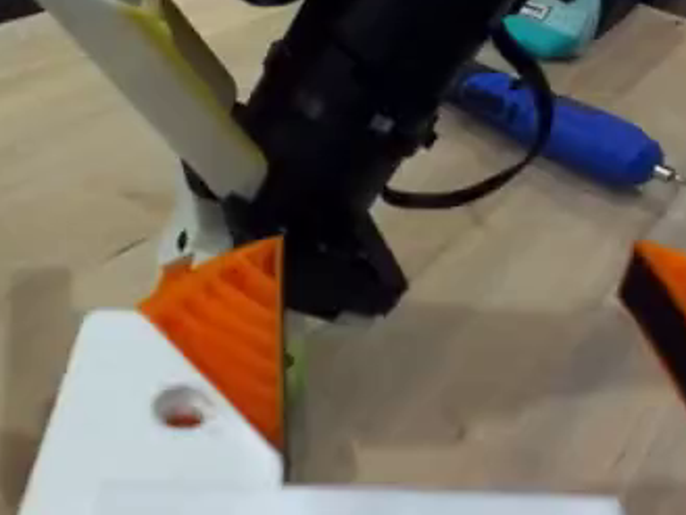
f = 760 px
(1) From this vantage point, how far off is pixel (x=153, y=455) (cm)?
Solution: The depth of pixel (x=153, y=455) is 9.7 centimetres.
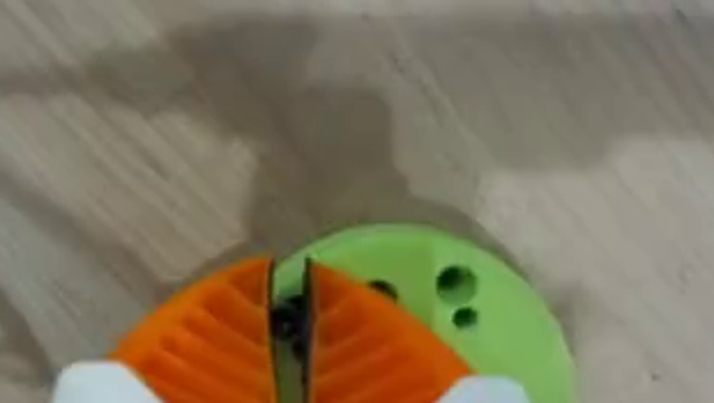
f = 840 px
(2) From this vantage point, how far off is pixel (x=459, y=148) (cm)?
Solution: The depth of pixel (x=459, y=148) is 21.9 centimetres.
